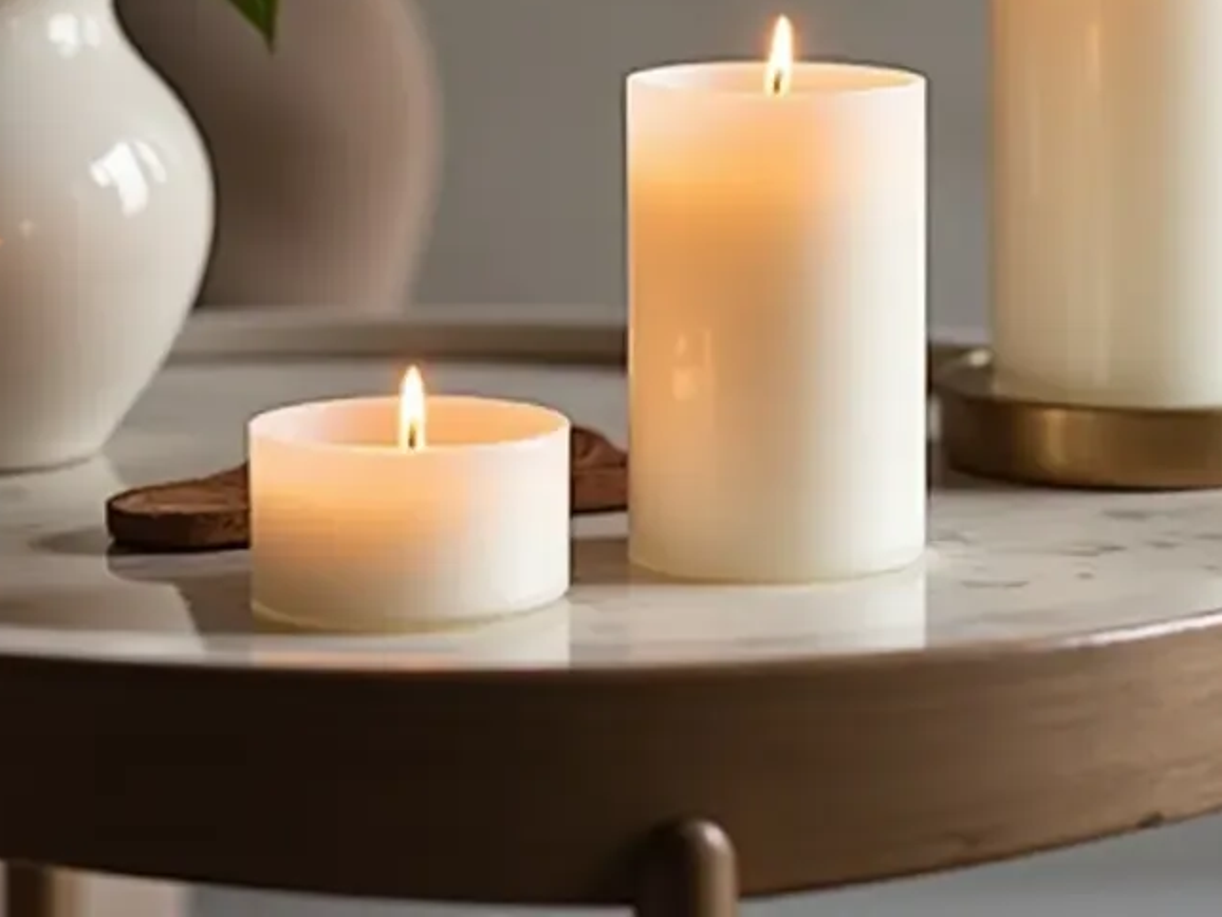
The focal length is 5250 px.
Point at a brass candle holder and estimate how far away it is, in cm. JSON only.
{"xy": [1116, 435], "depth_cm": 127.9}
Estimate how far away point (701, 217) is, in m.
1.173
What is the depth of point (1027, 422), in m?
1.292
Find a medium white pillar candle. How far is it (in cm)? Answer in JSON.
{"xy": [1139, 84], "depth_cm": 128.2}
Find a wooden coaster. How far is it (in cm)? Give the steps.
Position in the image: (228, 504)
Endpoints: (109, 523), (625, 467)
Size in the image = √((625 - 109)² + (523 - 467)²) = 519 px
Physical size ≈ 12.1 cm
Distance = focal length × physical size / size in the image = 5250 × 12.1 / 519 = 122.4 cm
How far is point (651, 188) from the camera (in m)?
1.181
